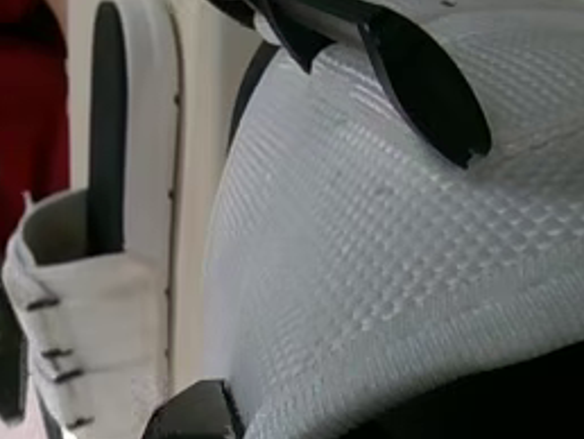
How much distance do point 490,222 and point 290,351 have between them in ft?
0.063

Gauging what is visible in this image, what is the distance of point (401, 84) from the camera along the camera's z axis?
8.2 centimetres

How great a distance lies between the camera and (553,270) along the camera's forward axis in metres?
0.064

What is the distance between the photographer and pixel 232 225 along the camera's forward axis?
0.109 meters

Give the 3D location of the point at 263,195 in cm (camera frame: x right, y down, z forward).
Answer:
(-0.3, -0.3, 10.3)

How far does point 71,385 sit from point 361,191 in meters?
0.371

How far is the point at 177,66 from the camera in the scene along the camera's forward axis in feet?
1.301

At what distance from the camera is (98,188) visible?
0.455m

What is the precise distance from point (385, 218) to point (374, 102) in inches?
0.65

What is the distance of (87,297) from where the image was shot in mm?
417

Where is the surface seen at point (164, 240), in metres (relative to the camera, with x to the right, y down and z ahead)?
(-0.060, 0.010, 0.417)

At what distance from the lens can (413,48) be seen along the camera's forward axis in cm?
8.6

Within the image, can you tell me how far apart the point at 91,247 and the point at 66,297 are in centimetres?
5.3

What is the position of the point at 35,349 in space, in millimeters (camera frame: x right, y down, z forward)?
(-126, 63, 422)

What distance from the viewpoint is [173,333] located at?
1.417 feet

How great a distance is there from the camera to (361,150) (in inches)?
3.40

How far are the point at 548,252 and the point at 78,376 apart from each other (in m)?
0.387
